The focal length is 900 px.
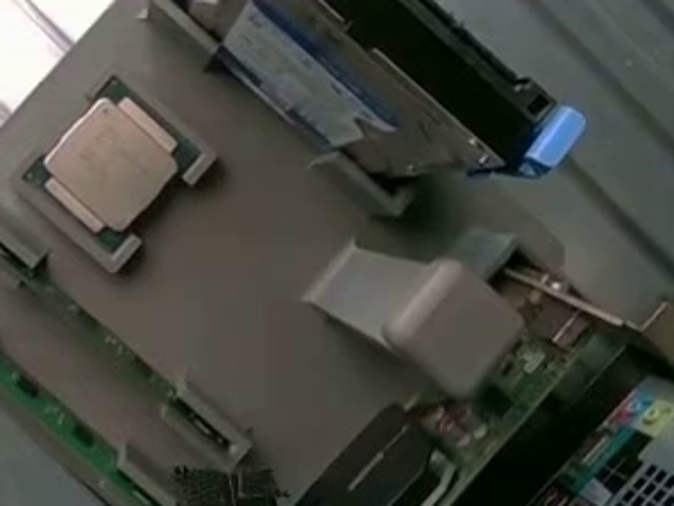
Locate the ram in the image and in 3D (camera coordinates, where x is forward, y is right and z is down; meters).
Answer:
(53, 395), at (0.360, -0.116, 0.059)

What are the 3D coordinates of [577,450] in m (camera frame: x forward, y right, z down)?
(0.396, 0.096, 0.080)

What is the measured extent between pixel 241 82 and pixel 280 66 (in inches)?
2.77

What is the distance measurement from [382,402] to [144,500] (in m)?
0.106

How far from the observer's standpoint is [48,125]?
35.2 cm

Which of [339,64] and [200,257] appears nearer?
[339,64]

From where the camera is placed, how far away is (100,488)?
37.0 cm

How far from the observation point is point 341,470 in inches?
13.92

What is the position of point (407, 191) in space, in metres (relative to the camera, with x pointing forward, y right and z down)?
(0.348, 0.026, -0.024)

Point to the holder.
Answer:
(230, 268)

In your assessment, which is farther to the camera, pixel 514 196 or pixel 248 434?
pixel 514 196

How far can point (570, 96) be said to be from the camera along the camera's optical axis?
1.351 ft

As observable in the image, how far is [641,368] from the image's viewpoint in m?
0.404

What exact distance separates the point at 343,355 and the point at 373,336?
9.9cm

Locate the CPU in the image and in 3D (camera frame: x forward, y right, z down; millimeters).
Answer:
(105, 166), at (345, -91, -34)

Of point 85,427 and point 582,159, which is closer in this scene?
point 85,427

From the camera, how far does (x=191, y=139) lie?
1.163ft

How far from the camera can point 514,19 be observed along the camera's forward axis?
1.324ft

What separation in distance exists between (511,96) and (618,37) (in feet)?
0.661

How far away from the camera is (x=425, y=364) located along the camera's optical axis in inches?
9.85
